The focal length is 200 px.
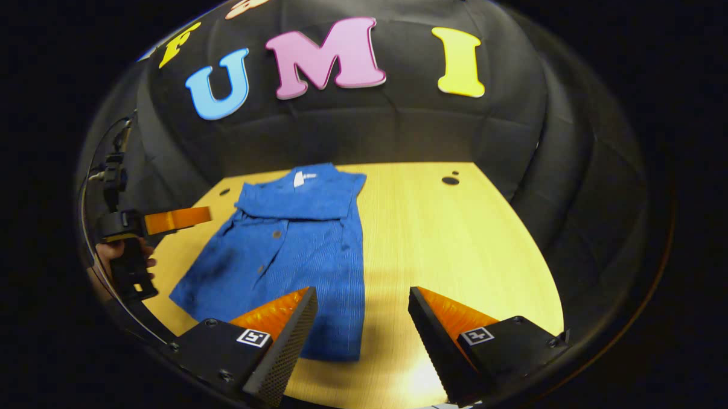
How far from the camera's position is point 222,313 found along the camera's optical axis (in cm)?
21.1

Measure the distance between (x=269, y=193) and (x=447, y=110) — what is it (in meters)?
0.651

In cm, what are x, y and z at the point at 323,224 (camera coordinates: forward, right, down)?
(41.8, -9.0, 5.0)

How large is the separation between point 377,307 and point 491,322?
212 mm

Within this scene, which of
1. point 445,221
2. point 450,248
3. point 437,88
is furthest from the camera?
point 437,88

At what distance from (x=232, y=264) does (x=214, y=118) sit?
2.190 feet

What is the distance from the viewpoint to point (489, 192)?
0.493m

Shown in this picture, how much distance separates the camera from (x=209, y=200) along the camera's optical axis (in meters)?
0.613

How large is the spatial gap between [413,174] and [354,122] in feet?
0.897

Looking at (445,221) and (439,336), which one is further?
(445,221)

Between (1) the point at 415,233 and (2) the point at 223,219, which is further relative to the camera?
(2) the point at 223,219

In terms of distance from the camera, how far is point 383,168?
66.2cm

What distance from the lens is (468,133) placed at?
56.9cm

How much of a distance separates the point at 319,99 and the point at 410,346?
0.711 metres

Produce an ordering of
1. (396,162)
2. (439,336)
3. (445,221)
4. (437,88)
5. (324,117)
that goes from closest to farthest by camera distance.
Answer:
(439,336), (445,221), (437,88), (324,117), (396,162)

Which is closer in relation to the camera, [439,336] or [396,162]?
[439,336]

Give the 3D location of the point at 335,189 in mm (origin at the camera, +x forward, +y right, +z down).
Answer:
(537, -80, -49)

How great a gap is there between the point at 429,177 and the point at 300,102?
502mm

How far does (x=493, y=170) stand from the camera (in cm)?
66.8

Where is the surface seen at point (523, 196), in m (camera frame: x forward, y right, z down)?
(0.668, 0.736, -0.050)

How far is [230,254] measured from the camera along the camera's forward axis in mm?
338

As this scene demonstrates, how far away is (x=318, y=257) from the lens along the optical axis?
1.098 feet

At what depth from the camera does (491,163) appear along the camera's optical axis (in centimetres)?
64.5
